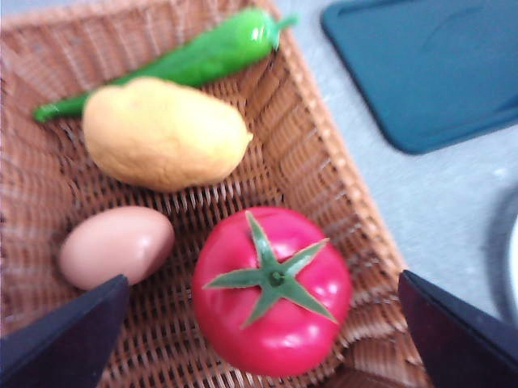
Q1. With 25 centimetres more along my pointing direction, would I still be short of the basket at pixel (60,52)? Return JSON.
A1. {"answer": false}

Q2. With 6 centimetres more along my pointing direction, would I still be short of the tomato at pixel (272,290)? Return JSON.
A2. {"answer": false}

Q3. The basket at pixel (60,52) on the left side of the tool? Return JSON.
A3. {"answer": true}

